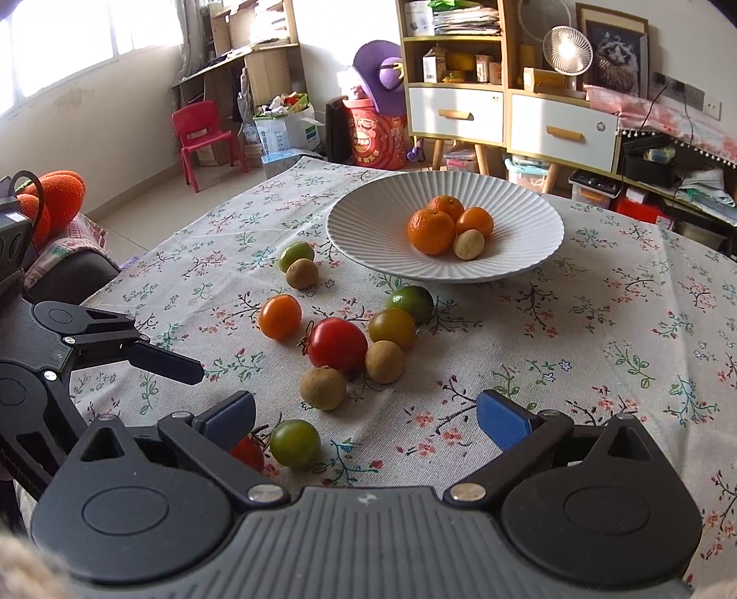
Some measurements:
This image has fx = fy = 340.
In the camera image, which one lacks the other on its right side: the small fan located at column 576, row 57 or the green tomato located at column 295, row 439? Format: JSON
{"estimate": "the small fan"}

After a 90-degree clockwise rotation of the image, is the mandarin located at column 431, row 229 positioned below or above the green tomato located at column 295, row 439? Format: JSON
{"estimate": "below"}

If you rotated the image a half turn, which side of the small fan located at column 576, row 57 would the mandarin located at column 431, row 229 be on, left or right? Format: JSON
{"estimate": "right"}

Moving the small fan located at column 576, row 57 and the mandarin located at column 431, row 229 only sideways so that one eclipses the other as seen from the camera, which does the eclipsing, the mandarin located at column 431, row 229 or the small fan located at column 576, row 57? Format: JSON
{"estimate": "the mandarin"}

